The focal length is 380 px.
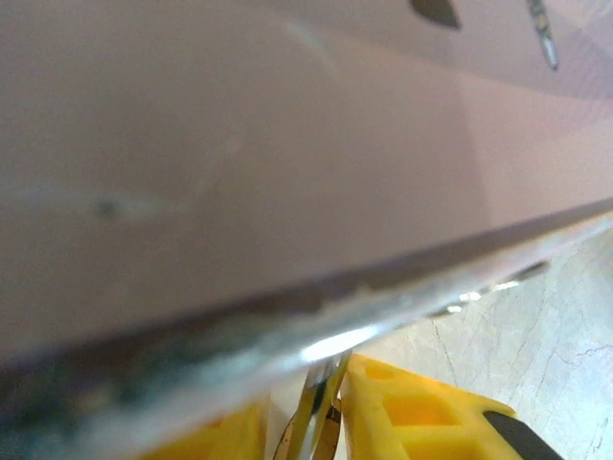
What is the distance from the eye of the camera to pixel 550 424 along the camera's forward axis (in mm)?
203

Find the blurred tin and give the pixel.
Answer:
(239, 144)

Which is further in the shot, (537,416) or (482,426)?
(537,416)

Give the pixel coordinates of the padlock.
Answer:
[321, 407]

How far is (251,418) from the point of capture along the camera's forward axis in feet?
0.21

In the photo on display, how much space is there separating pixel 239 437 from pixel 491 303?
168mm

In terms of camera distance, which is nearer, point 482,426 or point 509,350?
point 482,426

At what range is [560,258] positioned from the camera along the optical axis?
0.25m

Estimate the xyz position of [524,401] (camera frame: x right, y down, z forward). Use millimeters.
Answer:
(115, 87, 191)

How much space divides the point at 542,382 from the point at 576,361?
54 millimetres

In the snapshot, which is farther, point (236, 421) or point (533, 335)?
point (533, 335)

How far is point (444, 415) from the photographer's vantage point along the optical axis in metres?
0.07

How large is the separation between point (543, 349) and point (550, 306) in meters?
0.03

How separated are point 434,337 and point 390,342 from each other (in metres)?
0.03

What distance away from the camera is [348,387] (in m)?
0.08

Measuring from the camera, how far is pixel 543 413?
0.20 metres

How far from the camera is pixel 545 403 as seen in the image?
204 mm

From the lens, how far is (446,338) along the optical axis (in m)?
0.16

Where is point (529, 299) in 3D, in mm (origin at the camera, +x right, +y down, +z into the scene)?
(131, 39, 215)
